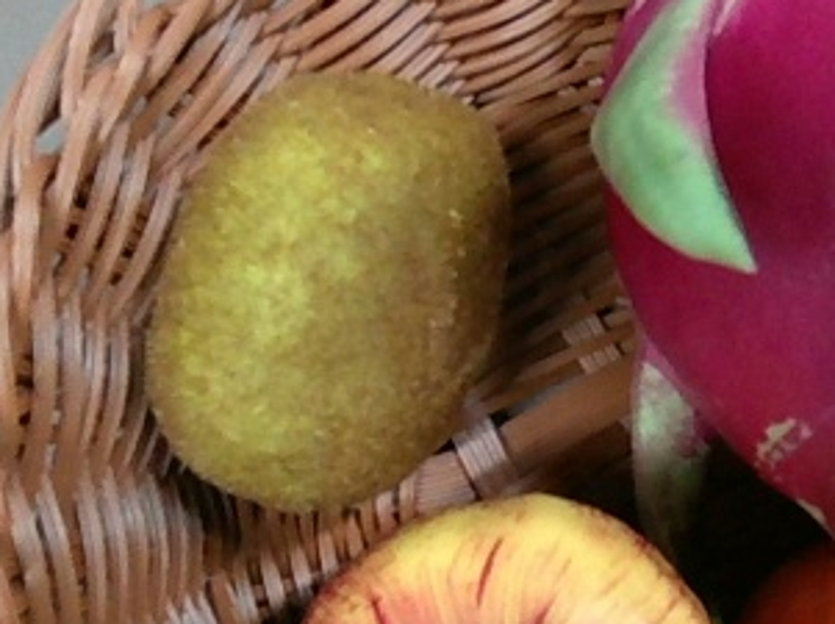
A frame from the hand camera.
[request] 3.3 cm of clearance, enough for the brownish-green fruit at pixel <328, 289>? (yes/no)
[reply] no
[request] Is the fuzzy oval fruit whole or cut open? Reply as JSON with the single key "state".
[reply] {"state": "whole"}
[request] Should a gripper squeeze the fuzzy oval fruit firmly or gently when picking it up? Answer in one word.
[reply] Gently
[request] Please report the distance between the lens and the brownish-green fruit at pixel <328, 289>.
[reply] 14.7 cm
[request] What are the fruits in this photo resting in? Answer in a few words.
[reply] A woven wicker basket
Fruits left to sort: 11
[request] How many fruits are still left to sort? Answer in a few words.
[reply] 11 fruits
